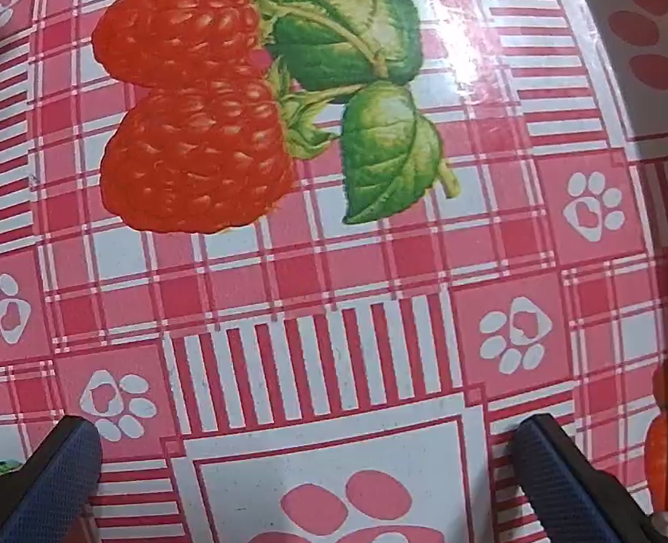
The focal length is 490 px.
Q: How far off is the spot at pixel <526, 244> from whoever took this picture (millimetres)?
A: 116mm
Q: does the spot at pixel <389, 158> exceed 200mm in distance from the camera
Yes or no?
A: No
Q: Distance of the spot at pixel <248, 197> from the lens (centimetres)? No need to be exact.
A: 11cm
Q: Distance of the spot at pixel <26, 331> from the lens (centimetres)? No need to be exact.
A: 11cm
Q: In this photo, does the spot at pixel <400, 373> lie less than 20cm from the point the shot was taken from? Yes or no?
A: Yes
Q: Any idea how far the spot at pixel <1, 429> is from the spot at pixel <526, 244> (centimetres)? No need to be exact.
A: 15cm
